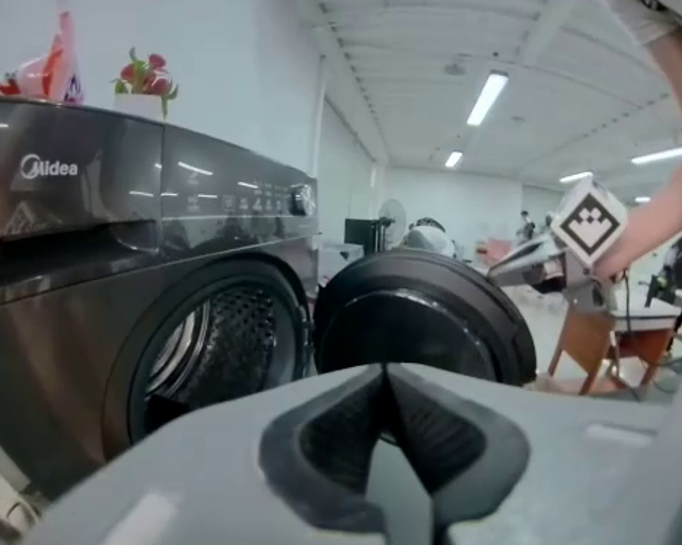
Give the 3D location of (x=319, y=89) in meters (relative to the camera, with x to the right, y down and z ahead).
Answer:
(-0.214, -1.445, 1.443)

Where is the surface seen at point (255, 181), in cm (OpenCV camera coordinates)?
(-11.5, -11.8, 27.3)

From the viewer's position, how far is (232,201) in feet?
0.806

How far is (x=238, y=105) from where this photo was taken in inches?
36.33

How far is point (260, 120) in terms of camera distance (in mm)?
1082

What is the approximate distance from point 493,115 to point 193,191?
3.232 meters

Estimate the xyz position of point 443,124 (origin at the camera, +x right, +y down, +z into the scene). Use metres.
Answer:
(1.386, -2.084, 2.483)

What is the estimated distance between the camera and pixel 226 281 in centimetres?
26.2

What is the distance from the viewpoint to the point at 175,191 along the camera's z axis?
18.2 cm

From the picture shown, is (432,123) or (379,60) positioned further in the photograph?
(432,123)

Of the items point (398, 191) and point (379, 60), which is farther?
point (398, 191)

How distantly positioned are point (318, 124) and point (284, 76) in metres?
0.500

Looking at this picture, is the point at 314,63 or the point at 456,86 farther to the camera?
the point at 456,86

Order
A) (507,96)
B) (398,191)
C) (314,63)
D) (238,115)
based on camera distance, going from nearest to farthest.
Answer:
(238,115), (314,63), (507,96), (398,191)

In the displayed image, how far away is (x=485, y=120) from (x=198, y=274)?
334.6cm

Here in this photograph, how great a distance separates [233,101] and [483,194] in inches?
170.41

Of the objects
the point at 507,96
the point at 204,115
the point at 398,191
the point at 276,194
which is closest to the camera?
the point at 276,194

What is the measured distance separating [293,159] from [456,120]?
237.7 cm

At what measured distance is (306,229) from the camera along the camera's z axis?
41.2cm

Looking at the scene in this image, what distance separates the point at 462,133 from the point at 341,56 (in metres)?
2.063

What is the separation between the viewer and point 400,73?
175.7 centimetres

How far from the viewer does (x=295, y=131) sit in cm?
137.8

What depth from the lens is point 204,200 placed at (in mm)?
212
